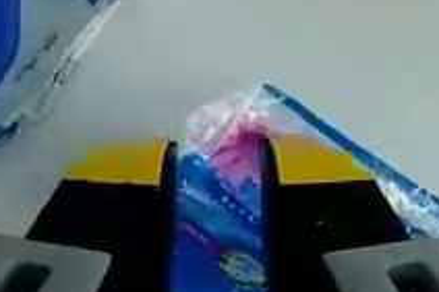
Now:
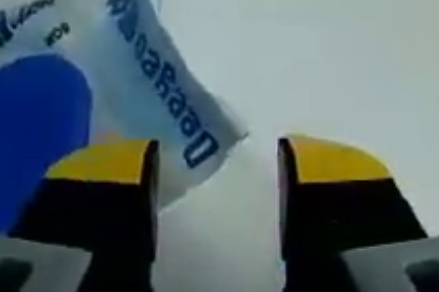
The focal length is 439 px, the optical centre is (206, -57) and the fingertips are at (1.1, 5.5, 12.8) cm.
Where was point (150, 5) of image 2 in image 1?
out of view
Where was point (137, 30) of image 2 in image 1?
out of view
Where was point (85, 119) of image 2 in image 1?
[17, 6]
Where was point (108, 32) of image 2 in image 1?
out of view
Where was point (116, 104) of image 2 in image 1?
out of view
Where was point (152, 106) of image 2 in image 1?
out of view
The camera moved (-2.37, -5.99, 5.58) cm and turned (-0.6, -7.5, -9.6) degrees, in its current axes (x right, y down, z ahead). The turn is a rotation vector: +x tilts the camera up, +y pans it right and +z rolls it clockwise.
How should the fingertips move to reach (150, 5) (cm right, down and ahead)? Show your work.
In image 1: out of view, so can't triangulate
Estimated depth ≈ 17.0 cm
Right of the camera = (x - centre x) * depth / focal length = (150 - 206) * 17.0 / 439 = -2.2 cm
Down from the camera = (y - centre y) * depth / focal length = (5 - (-57)) * 17.0 / 439 = 2.4 cm
Offset = (right, down, depth) - fingertips = (-2.2, 2.4, 17.0) - (1.1, 5.5, 12.8) = (-3.3, -3.1, 4.2) cm
Between the fingers? no
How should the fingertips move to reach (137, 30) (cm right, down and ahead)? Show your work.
In image 1: out of view, so can't triangulate
Estimated depth ≈ 17.3 cm
Right of the camera = (x - centre x) * depth / focal length = (137 - 206) * 17.3 / 439 = -2.7 cm
Down from the camera = (y - centre y) * depth / focal length = (30 - (-57)) * 17.3 / 439 = 3.4 cm
Offset = (right, down, depth) - fingertips = (-2.7, 3.4, 17.3) - (1.1, 5.5, 12.8) = (-3.8, -2.1, 4.5) cm
Between the fingers? no
